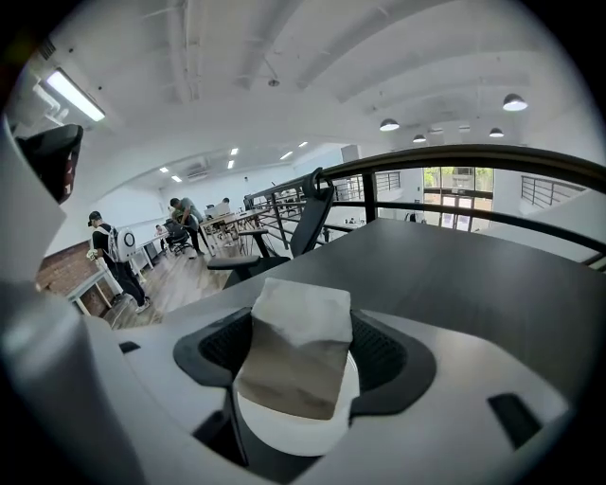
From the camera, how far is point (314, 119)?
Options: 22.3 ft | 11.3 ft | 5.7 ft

11.3 ft

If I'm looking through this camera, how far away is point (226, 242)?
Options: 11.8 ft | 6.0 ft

11.8 ft

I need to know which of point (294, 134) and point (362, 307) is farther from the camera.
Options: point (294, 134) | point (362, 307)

point (294, 134)

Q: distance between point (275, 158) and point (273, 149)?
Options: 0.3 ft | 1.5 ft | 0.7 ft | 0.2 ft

1.5 ft

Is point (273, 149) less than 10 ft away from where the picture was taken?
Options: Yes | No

No

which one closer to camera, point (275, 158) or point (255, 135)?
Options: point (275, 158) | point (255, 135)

point (255, 135)

